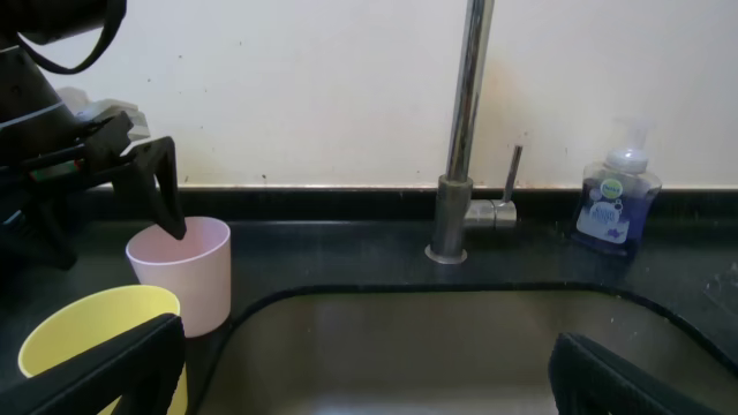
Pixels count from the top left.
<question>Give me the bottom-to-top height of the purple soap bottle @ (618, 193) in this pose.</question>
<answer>12 cm</answer>
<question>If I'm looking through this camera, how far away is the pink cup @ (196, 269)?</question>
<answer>29 cm</answer>
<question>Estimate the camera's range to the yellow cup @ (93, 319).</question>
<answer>24 cm</answer>
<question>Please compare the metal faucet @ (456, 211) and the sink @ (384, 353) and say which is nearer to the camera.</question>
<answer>The sink</answer>
